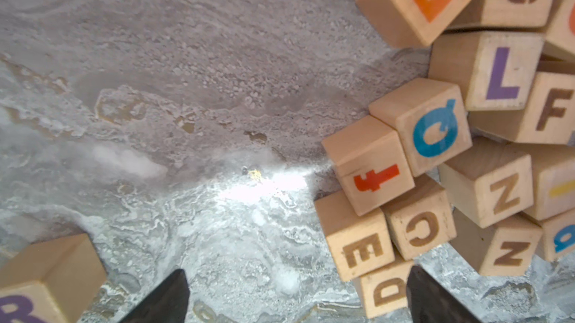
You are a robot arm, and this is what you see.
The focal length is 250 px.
Prompt: What is the vertical displacement of the pale wooden letter block at [30, 303] from the gripper axis in the tool frame?
Response: Down: 1.7 cm.

Prompt: Looking at this photo, what's the depth of the pale wooden letter block at [30, 303]?
A: 6.6 cm
B: 16.3 cm
C: 4.2 cm
D: 10.4 cm
Response: D

Prompt: How far to the left or right of where the gripper is pointing is the pale wooden letter block at [30, 303]?
A: right: 11.4 cm
B: left: 11.4 cm
Response: B

